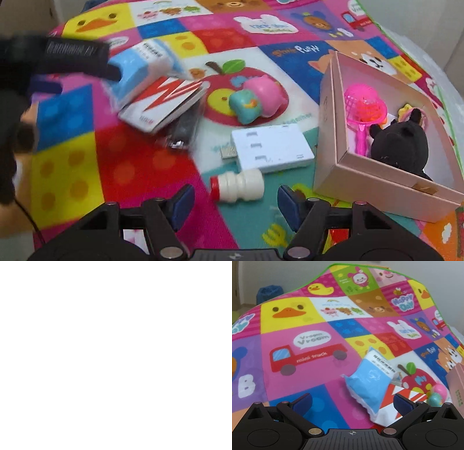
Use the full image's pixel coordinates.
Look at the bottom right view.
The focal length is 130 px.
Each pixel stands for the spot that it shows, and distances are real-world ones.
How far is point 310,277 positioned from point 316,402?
1334 millimetres

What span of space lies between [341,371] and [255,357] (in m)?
0.180

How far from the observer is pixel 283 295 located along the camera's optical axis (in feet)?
1.439

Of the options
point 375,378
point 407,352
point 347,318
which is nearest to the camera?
point 375,378

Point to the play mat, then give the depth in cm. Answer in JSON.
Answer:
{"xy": [304, 333], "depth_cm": 30.0}

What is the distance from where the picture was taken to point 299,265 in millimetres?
1031

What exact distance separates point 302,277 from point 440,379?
4.753ft

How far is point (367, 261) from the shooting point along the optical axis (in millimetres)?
910

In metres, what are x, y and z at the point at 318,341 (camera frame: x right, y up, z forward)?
(-0.066, 0.032, 0.281)

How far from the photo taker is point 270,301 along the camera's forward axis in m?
0.373

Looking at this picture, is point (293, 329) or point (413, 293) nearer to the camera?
point (293, 329)

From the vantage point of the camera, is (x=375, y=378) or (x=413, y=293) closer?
(x=375, y=378)

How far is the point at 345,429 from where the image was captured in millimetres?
61

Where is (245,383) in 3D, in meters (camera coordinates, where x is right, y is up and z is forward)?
(-0.176, -0.044, 0.160)

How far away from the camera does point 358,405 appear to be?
0.629 feet

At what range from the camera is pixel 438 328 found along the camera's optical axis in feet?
1.888

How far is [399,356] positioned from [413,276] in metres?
1.031

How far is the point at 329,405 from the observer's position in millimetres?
179
